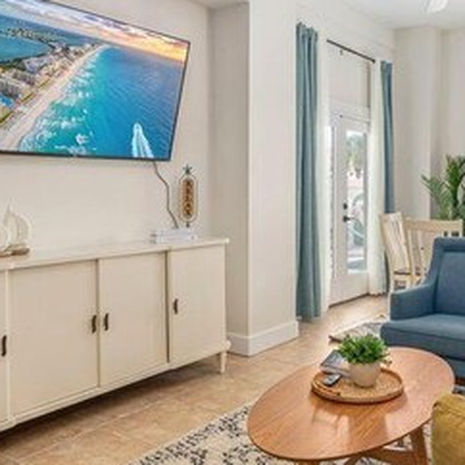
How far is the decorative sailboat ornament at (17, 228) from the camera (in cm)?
297.7
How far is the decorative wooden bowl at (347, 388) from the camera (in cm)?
211.9
